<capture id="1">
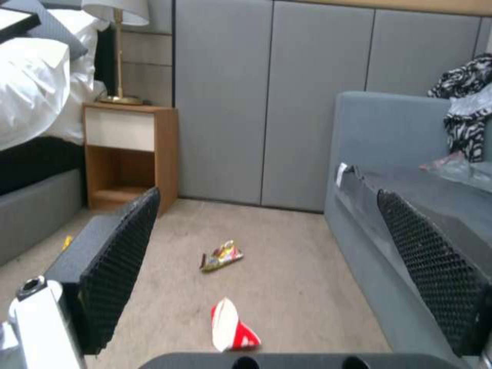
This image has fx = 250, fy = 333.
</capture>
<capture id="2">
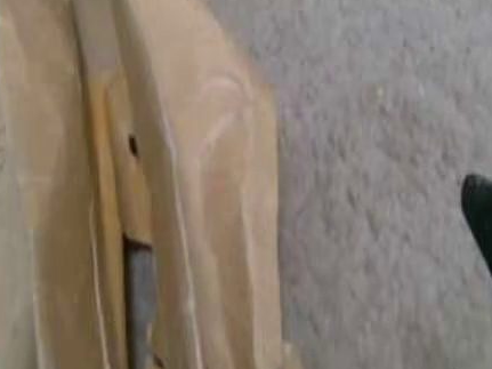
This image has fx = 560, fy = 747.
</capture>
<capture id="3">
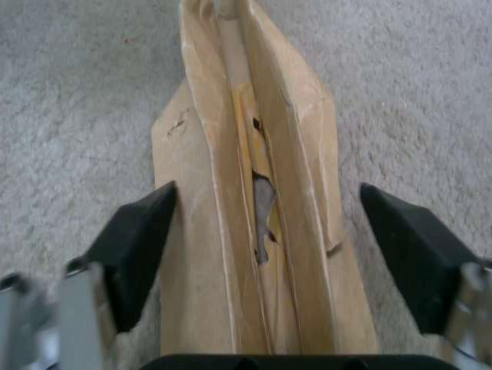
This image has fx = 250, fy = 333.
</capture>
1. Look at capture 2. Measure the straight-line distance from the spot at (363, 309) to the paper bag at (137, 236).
7.3 cm
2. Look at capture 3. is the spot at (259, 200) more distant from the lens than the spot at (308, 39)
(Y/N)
N
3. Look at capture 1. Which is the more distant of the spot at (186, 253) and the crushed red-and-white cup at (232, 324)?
the spot at (186, 253)
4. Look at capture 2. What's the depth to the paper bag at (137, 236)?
16.3 cm
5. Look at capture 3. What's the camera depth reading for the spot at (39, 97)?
15.7 cm
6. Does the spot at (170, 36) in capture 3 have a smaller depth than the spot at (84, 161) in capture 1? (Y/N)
Y
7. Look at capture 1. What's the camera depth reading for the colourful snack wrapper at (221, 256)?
97.8 cm
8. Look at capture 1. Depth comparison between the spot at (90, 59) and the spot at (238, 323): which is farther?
the spot at (90, 59)
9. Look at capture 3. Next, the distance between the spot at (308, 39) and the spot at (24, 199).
19.7 cm
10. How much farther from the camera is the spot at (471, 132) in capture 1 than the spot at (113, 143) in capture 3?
93.6 cm
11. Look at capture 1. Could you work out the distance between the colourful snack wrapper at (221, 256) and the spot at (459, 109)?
120.4 cm
